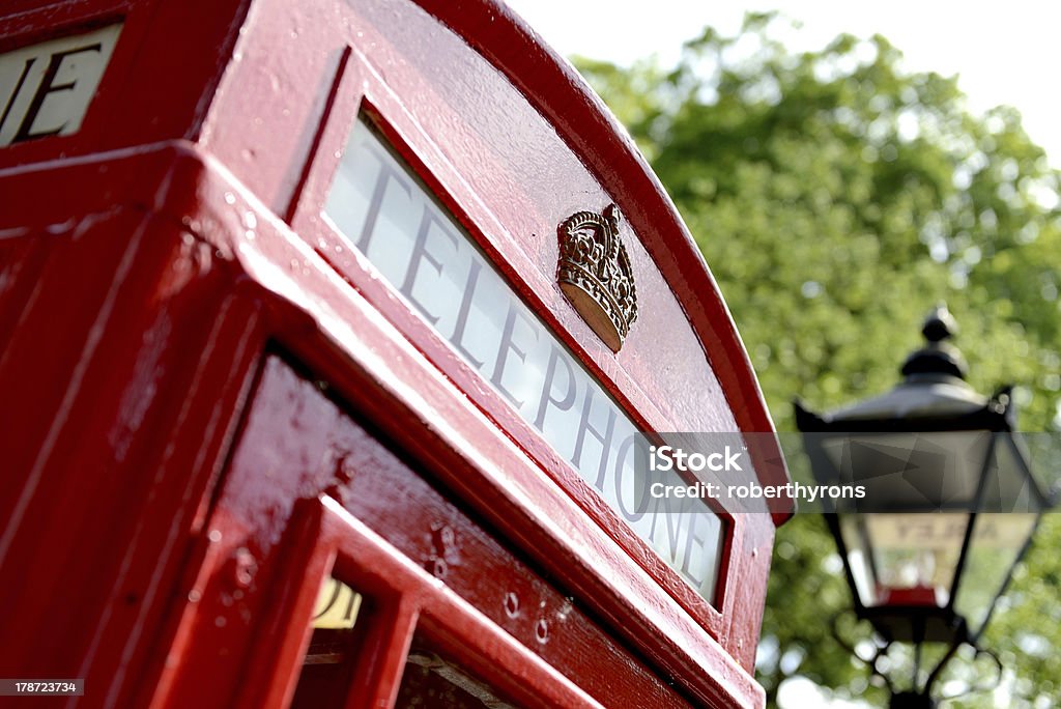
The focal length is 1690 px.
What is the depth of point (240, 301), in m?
1.12
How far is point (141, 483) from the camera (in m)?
1.07
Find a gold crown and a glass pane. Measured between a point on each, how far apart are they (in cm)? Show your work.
Gold crown: at (598, 274), depth: about 152.9 cm
Glass pane: at (502, 338), depth: about 138.5 cm
Gap across the image: about 10.3 cm
Depth gap = 152.9 - 138.5 = 14.4 cm
Straight-line distance = sqrt(gap across the image^2 + depth gap^2) = sqrt(10.3^2 + 14.4^2) = 17.7 cm
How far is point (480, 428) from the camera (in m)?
1.32
